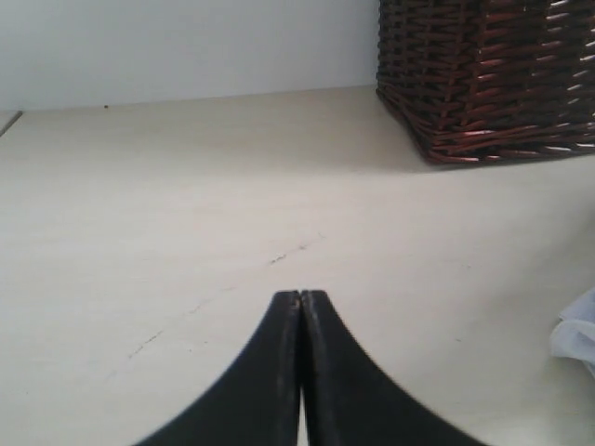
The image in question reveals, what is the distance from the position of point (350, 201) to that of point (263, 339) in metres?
0.35

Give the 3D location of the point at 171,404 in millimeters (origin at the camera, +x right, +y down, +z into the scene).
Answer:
(-74, 121, 275)

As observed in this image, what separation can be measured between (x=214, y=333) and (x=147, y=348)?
4.5 cm

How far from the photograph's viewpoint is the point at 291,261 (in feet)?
1.22

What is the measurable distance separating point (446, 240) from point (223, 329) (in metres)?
0.20

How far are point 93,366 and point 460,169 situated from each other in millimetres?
375

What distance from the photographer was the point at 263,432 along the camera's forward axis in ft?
0.20

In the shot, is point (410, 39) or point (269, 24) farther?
point (269, 24)

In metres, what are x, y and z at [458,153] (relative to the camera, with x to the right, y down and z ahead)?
(0.165, -0.049, 0.466)

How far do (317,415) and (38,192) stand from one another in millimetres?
492

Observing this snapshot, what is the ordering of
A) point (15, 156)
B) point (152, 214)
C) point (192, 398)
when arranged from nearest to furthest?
point (192, 398), point (152, 214), point (15, 156)

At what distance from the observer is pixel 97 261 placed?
0.39 meters

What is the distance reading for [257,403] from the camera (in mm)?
69

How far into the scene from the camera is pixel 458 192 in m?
0.44

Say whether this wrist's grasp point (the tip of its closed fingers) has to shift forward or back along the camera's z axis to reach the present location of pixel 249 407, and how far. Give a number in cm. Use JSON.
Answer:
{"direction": "back", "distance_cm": 5.2}

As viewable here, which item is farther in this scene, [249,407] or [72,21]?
[72,21]

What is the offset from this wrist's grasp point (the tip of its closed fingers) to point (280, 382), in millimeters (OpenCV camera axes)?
(-4, -2, -44)

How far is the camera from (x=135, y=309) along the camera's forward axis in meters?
0.34

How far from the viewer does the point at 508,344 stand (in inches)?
11.66

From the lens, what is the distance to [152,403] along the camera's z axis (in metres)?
0.28

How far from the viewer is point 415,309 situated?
0.32 meters

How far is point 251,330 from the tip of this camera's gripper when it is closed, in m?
0.21

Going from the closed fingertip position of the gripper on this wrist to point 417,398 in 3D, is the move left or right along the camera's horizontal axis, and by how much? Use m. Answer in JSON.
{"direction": "right", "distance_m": 0.070}

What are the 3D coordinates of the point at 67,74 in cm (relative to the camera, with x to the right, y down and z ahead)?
(-31.4, -17.6, 63.5)

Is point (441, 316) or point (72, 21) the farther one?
point (72, 21)

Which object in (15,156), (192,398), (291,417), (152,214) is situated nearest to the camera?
(291,417)

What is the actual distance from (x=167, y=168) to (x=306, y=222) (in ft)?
0.61
